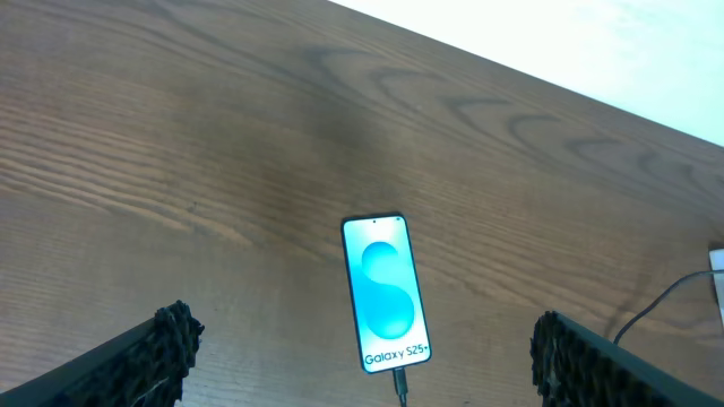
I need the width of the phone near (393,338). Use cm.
7.5cm
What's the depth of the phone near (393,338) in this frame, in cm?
37.6cm
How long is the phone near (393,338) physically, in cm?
15.9cm
